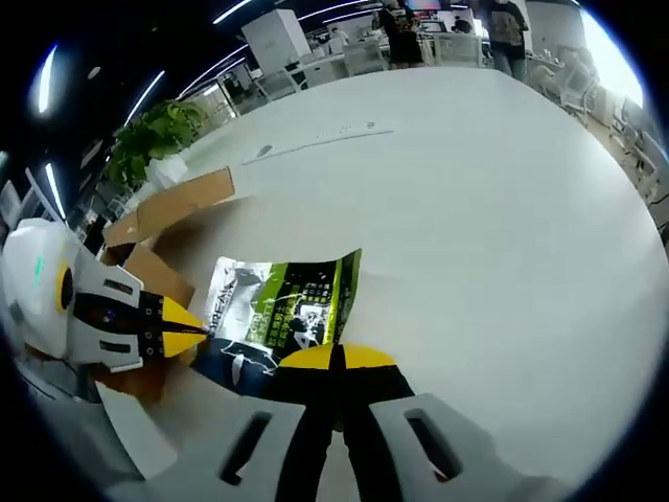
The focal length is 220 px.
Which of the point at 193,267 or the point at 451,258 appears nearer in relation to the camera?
the point at 451,258

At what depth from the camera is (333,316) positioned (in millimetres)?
140

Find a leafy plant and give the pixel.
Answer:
[152,136]

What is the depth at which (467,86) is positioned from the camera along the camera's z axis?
1.150 feet

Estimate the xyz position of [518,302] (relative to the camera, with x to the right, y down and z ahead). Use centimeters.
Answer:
(12.2, 3.6, 10.5)

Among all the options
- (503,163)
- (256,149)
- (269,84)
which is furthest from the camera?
(269,84)

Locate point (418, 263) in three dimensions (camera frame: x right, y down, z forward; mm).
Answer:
(60, 11, 150)

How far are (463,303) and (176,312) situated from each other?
8.27 inches

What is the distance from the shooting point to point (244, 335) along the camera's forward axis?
155 mm

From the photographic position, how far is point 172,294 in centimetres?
18.7

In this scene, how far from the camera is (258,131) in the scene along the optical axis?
1.731ft

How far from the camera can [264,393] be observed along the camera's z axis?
6.4 cm

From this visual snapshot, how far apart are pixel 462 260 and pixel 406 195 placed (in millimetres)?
85

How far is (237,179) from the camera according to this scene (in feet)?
1.157

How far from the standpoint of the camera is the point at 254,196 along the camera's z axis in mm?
290

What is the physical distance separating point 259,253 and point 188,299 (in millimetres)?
106

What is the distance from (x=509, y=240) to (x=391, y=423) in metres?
0.155

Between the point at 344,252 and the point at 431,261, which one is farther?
the point at 344,252

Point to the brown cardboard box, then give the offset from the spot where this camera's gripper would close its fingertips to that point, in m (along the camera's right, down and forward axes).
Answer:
(172,209), offset (-0.183, -0.096, 0.057)
